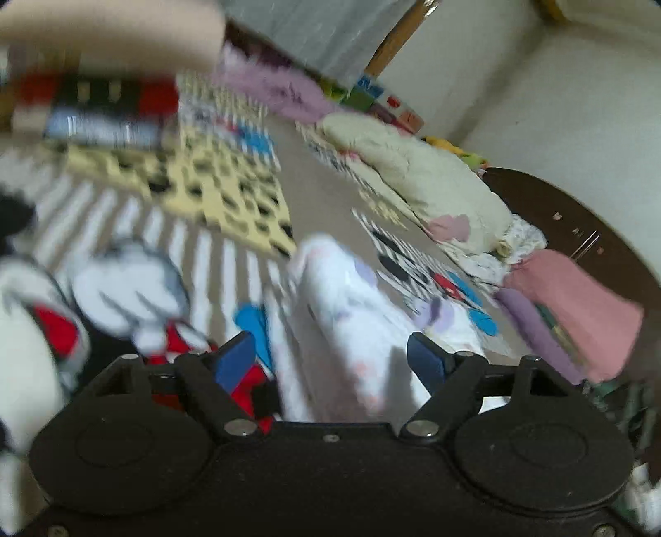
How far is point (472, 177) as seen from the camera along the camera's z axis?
1.06 m

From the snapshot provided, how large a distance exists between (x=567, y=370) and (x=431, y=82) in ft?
5.63

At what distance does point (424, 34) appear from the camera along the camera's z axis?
137.2cm

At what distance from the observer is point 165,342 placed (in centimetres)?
15.6

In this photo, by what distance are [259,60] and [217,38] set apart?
1387 mm

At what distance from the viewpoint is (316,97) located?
1234 millimetres

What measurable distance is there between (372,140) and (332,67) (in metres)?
0.66

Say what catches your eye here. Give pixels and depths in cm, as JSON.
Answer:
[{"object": "cream quilt", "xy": [417, 182], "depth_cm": 93.1}, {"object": "dark headboard", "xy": [578, 223], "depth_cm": 102.4}]

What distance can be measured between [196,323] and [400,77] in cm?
183.9

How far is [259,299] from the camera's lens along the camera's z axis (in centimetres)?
24.0

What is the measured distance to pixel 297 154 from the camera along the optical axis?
72.7 cm

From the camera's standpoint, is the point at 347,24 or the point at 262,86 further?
the point at 347,24

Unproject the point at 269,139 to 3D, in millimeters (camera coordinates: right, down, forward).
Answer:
(-151, -306, 686)

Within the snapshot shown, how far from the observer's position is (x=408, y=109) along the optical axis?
1.64m

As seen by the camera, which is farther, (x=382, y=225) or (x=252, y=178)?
(x=382, y=225)

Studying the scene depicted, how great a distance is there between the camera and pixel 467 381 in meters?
0.08

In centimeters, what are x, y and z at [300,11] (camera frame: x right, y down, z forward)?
(-16.1, -125.7, 112.3)

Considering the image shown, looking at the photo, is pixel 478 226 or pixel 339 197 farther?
pixel 478 226
